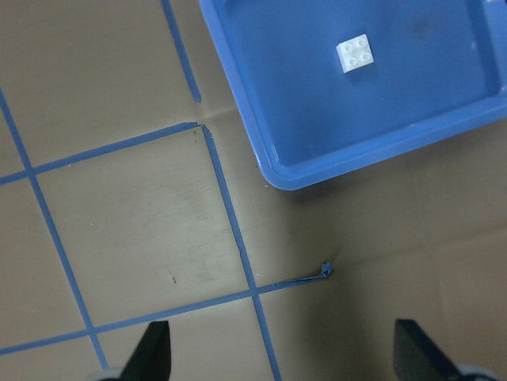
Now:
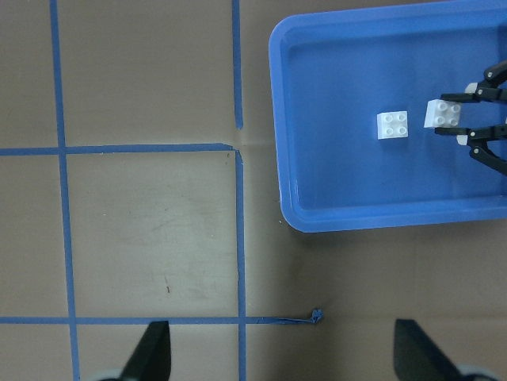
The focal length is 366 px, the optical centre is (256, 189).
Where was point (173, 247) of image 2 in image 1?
[167, 238]
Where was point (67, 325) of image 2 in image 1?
[88, 336]
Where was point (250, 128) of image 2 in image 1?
[209, 98]
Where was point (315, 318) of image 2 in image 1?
[326, 272]
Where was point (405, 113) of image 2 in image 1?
[364, 36]
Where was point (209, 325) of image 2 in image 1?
[224, 304]
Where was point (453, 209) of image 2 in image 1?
[440, 126]
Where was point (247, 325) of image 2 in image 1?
[260, 295]
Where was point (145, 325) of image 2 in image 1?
[162, 319]
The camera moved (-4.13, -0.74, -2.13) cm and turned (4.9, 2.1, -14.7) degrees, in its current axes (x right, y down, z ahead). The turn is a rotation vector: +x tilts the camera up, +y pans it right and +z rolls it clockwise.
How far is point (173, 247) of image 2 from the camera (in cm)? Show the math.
Match in image 1: (167, 238)
Lens distortion: small
Without the rotation = (167, 238) rotated by (-4.9, -2.1, 14.7) degrees = (138, 244)
Shift in x = 138 - 173 = -35 px
Pixels from centre = 138 - 256 = -118 px
Depth = (focal length · move right - pixels from centre · move ahead) / shift = (366 · (-4.13) - (-118) · (-2.13)) / (-35) = (-1511.58 - 251.34) / (-35) = -1762.92 / (-35) = 50.4 cm
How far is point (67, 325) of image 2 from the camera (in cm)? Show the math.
Match in image 1: (88, 336)
Lens distortion: small
Without the rotation = (88, 336) rotated by (-4.9, -2.1, 14.7) degrees = (28, 324)
Shift in x = 28 - 67 = -39 px
Pixels from centre = 28 - 256 = -228 px
Depth = (focal length · move right - pixels from centre · move ahead) / shift = (366 · (-4.13) - (-228) · (-2.13)) / (-39) = (-1511.58 - 485.64) / (-39) = -1997.22 / (-39) = 51.2 cm
